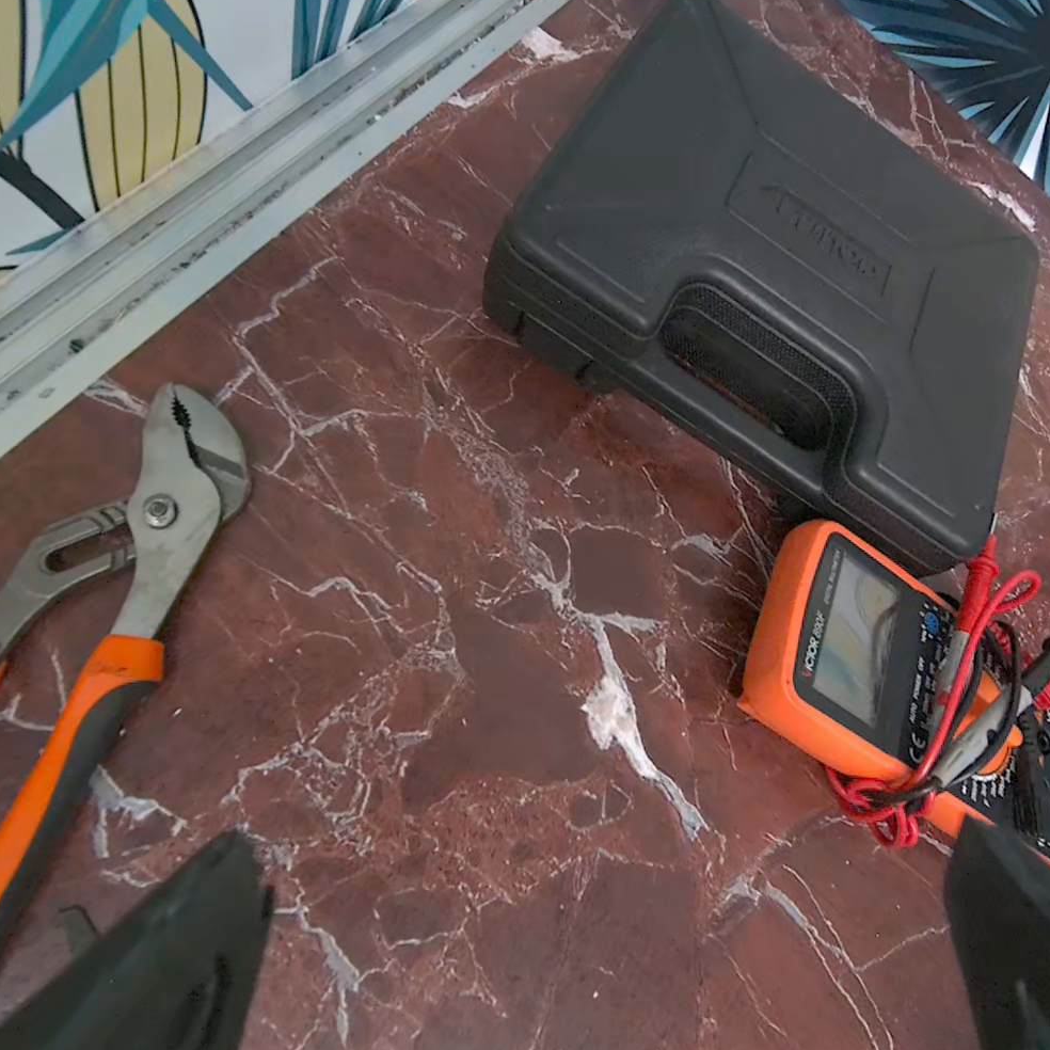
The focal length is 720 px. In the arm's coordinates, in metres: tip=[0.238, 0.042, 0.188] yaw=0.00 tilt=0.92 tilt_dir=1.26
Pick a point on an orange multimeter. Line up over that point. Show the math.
Orange multimeter: at (894, 690)
Going straight down, the gripper lands at: (415, 800)
Error right in the image ~ 0.173 m
Error up in the image ~ 0.036 m
Image right, in the arm's axes = (cos(yaw), sin(yaw)) = (cos(0.00), sin(0.00)) = (1.000, 0.000)
Image up, in the arm's axes = (-sin(yaw), cos(yaw)) = (0.000, 1.000)
Move = error right * image right + error up * image up = 0.173 * (1.000, 0.000) + 0.036 * (0.000, 1.000) = (0.173, 0.036) m
New position = tip + move = (0.238, 0.042) + (0.173, 0.036) = (0.411, 0.078) m
Length of the move = sqrt(0.173**2 + 0.036**2) = 0.177 m
Lined up to begin with (within 0.02 m)? 0.177 >= 0.02, so no
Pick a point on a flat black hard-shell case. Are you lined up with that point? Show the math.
Flat black hard-shell case: at (761, 258)
Going straight down, the gripper lands at: (415, 800)
Error right in the image ~ 0.113 m
Error up in the image ~ 0.195 m
Image right, in the arm's axes = (cos(yaw), sin(yaw)) = (cos(0.00), sin(0.00)) = (1.000, 0.000)
Image up, in the arm's axes = (-sin(yaw), cos(yaw)) = (0.000, 1.000)
Move = error right * image right + error up * image up = 0.113 * (1.000, 0.000) + 0.195 * (0.000, 1.000) = (0.113, 0.195) m
New position = tip + move = (0.238, 0.042) + (0.113, 0.195) = (0.351, 0.237) m
Length of the move = sqrt(0.113**2 + 0.195**2) = 0.225 m
Lined up (within 0.02 m)? 0.225 >= 0.02, so no
